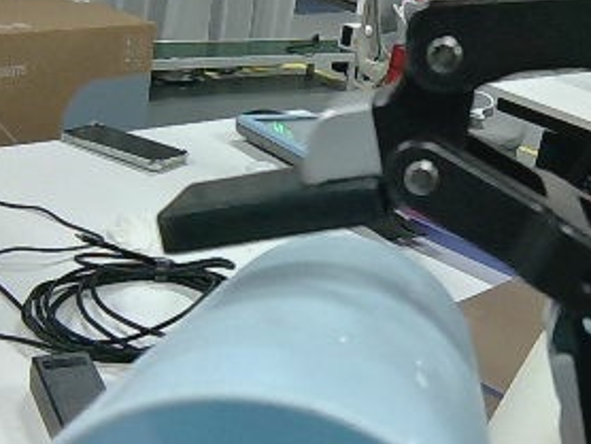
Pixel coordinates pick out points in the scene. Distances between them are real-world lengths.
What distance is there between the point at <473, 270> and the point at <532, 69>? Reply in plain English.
Straight-line distance, the point at <473, 270> to the point at <532, 69>: 104.8 cm.
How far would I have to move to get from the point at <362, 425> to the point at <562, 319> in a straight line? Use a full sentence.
Measured point to point, the point at <362, 425> and the point at <562, 319> are 4.8 cm apart.
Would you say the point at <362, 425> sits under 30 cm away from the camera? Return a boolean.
true
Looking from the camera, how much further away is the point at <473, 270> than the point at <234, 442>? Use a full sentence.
Measured from the camera, the point at <473, 270> sits behind the point at <234, 442> by 98.7 cm.
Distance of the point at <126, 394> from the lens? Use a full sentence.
The point at <126, 394> has a depth from the camera of 14.5 cm.
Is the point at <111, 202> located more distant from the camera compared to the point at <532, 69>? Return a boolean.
true
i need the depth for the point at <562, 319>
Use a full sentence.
The z-distance from the camera to the point at <562, 319> is 15.8 cm.
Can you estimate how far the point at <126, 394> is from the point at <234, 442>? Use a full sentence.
The point at <234, 442> and the point at <126, 394> are 5.1 cm apart.
